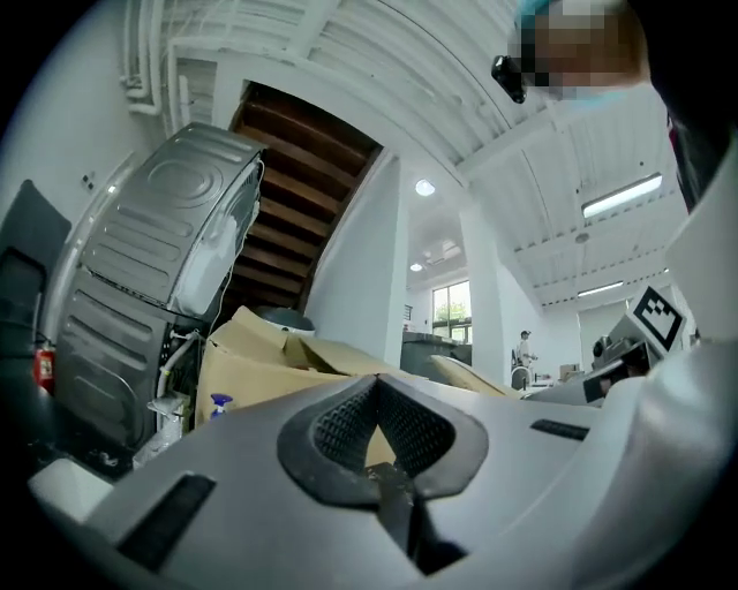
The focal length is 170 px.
**Question:** Am I right that the spot at (390, 232) is closer to the camera than the spot at (339, 264), or not? True or false?
**Answer:** true

**Question:** If I'm looking through this camera, how far away is the spot at (318, 239)?
**Answer:** 1.72 m

**Question:** How far is the spot at (453, 279) beyond the spot at (497, 311) as seen from the camera?
**Answer:** 2.45 m

**Question:** Could you check if the spot at (462, 227) is closer to the camera than 3 m? True or false?
**Answer:** true

